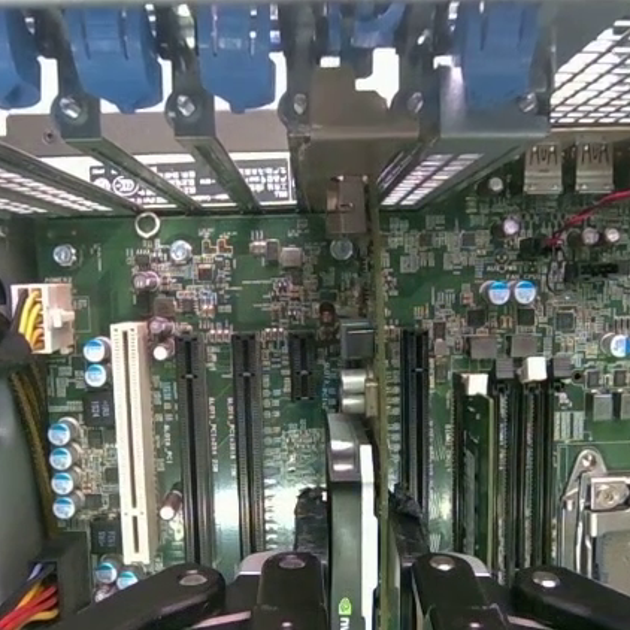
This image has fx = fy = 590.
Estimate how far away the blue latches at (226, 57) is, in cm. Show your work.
Actual size ≈ 1.1 cm
Edges: (201, 60), (269, 53)
Size in the image = sqrt((269 - 201)^2 + (60 - 53)^2) = 68 px
Distance = focal length * actual size / size in the image = 590 * 1.1 / 68 = 9.5 cm
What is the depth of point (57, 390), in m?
0.215
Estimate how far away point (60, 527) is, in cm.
21.8
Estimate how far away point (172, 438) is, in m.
0.218
